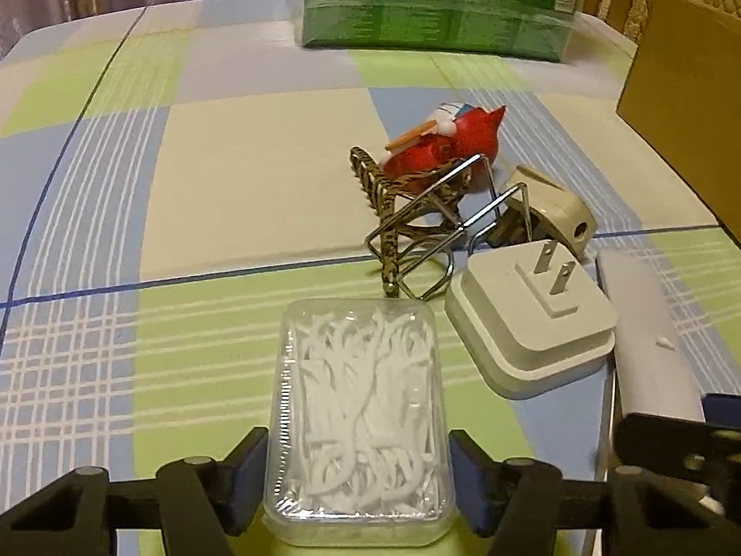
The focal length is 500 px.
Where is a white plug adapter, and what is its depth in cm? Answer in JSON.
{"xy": [534, 323], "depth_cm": 18.7}
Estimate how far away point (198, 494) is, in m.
0.086
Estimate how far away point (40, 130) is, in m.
0.296
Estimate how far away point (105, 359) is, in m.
0.191
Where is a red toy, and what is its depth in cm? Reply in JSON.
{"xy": [460, 130], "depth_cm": 24.8}
